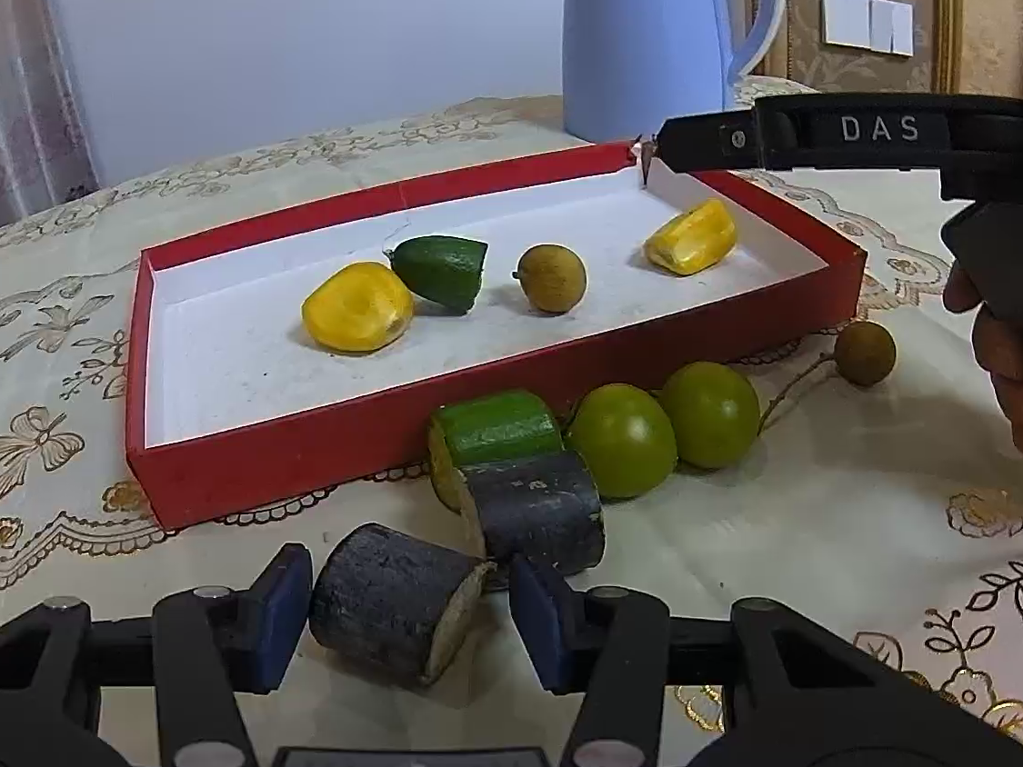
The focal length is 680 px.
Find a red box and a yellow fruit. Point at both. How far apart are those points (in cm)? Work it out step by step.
Red box: at (232, 471), depth ~ 20.9 cm
Yellow fruit: at (363, 306), depth ~ 28.1 cm
Offset across the image ~ 7.1 cm
Depth offset = 28.1 - 20.9 = 7.2 cm
Total distance = sqrt(offset across the image**2 + depth offset**2) = sqrt(7.1**2 + 7.2**2) = 10.1 cm
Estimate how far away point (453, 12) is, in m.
1.112
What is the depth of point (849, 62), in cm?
82.3
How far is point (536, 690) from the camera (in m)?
0.155
